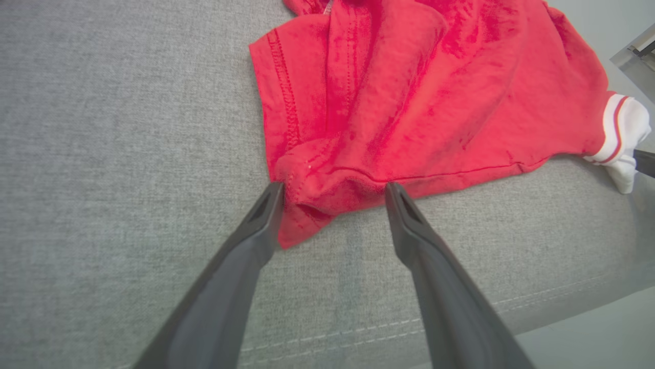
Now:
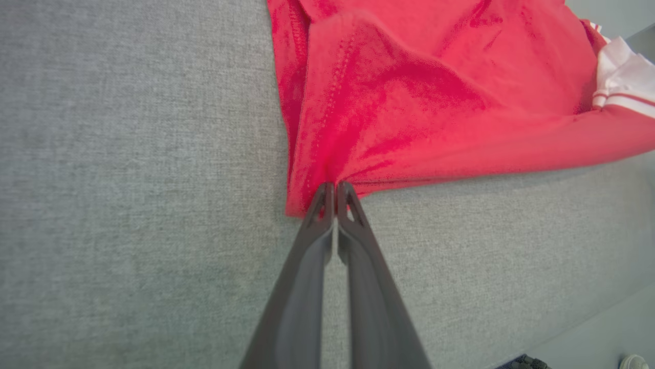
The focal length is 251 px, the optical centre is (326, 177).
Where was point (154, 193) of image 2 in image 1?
[142, 76]
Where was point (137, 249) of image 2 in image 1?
[119, 111]
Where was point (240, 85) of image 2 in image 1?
[222, 21]
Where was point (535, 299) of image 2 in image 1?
[526, 226]
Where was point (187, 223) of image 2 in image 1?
[165, 99]
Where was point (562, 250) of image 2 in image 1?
[548, 184]
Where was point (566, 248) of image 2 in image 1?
[552, 183]
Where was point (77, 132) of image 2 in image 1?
[91, 35]
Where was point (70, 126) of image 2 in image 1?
[87, 31]
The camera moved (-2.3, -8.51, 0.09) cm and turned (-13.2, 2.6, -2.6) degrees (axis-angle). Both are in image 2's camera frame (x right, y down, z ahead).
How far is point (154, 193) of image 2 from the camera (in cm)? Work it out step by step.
Same point in image 1: (142, 76)
Lens distortion: small
Corrected for the turn = (142, 76) rotated by (13.2, -2.6, 2.6) degrees = (103, -16)
Shift in y = -16 − 193 = -209 px
Pixels from centre = -16 − 177 = -193 px
Depth = (focal length × move down − pixels from centre × move ahead) ÷ shift = (251 × (-8.51) − (-193) × 0.09) ÷ (-209) = (-2136.01 − (-17.37)) ÷ (-209) = -2118.64 ÷ (-209) = 10.1 cm
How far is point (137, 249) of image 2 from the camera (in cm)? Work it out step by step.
Same point in image 1: (119, 111)
Lens distortion: too large to triangulate
Depth by eye ≈ 9.4 cm
